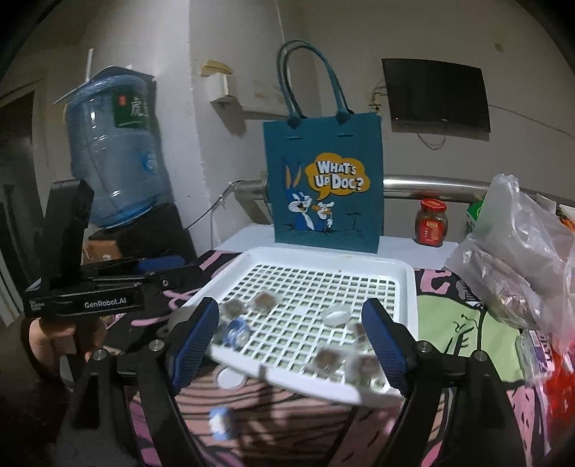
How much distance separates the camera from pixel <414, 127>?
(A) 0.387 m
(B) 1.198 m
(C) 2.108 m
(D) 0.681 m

B

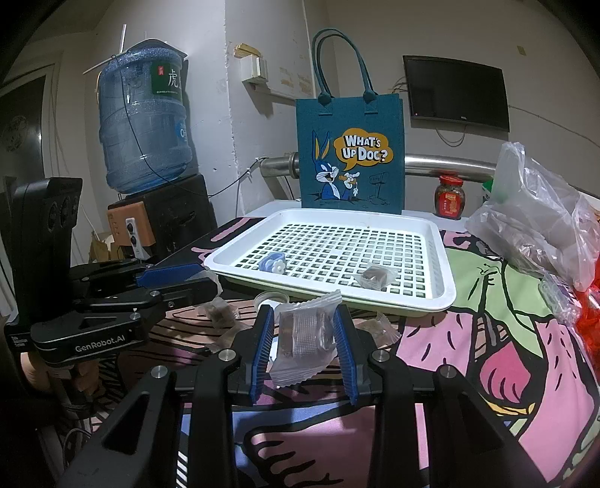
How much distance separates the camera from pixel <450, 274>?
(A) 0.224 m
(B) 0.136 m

A

